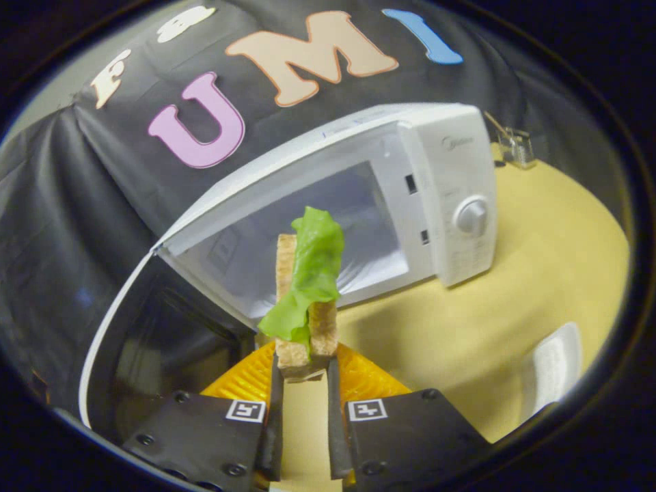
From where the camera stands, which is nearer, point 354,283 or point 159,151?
point 354,283

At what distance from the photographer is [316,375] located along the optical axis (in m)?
0.113

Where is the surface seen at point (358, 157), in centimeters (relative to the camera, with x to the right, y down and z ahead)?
(3.1, -9.7, 19.6)

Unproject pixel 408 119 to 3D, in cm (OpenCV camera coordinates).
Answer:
(7.3, -12.3, 15.2)

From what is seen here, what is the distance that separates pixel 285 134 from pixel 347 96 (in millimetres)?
199

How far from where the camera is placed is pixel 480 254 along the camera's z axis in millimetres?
239

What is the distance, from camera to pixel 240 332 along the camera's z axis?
0.315 m

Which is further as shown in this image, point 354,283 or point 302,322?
point 354,283

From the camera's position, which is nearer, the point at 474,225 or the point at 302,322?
the point at 302,322

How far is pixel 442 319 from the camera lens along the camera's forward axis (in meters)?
0.253

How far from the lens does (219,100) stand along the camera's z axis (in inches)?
15.73

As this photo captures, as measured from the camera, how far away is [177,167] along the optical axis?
523 millimetres

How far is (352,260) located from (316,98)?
0.449 m

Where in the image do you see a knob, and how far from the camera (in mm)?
(471, 216), 199 mm

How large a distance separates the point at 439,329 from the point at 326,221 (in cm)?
23.4

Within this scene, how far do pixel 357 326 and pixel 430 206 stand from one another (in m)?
0.214

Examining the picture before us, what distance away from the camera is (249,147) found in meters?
0.514

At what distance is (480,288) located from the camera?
257 millimetres
